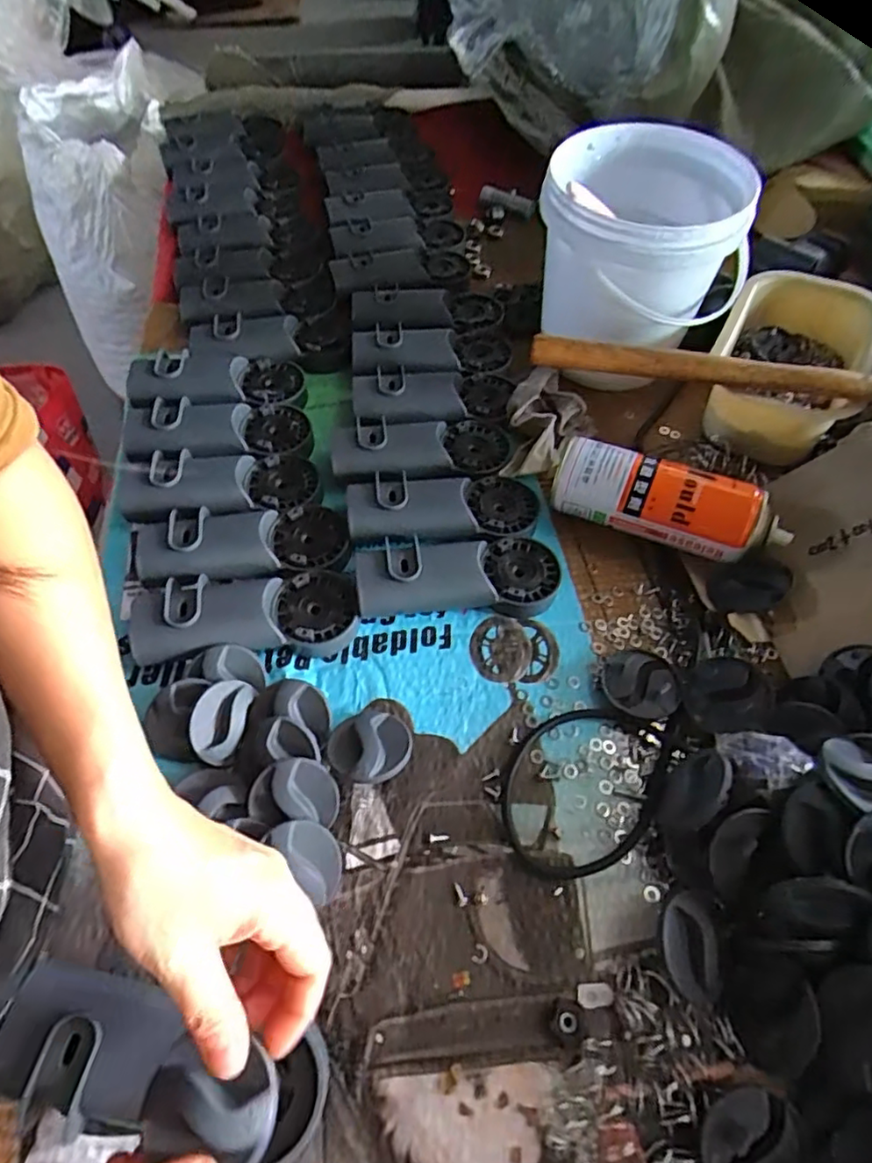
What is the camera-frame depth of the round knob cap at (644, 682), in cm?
46.5
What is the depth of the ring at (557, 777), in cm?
42.5
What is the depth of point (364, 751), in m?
0.42
